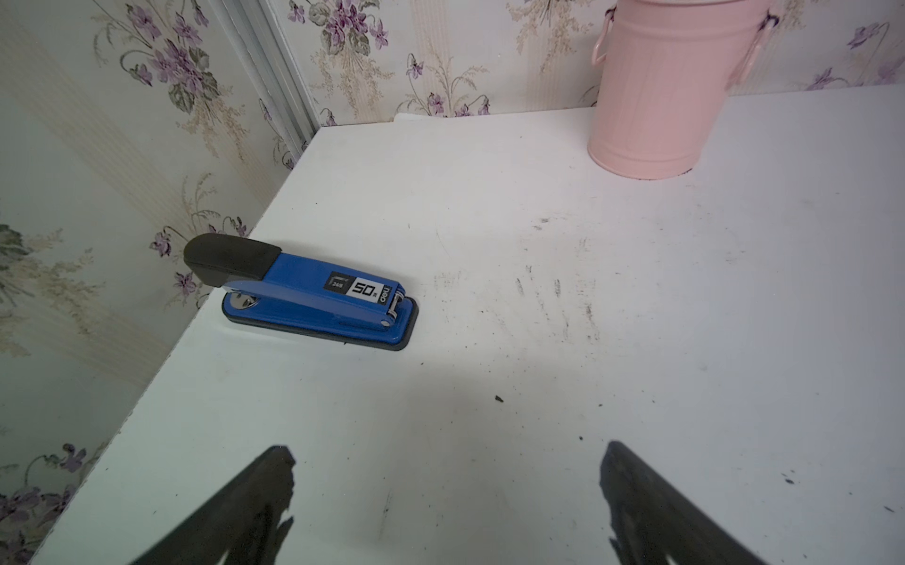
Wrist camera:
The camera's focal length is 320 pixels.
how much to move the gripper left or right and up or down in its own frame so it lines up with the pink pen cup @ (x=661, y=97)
15.3 cm to the right; 9.4 cm up.
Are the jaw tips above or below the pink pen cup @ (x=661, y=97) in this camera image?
Below.
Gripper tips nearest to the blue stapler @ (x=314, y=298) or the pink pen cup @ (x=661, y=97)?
The blue stapler.
